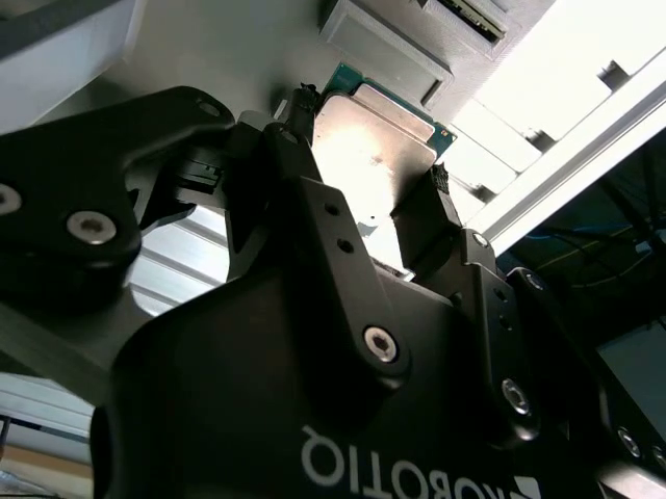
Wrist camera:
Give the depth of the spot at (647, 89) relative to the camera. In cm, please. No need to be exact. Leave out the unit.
19
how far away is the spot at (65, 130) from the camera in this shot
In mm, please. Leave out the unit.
79
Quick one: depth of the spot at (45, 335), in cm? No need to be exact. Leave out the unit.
6
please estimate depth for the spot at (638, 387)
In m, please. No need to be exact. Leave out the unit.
1.05
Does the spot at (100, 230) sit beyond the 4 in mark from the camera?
no
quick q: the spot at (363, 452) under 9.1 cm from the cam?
yes
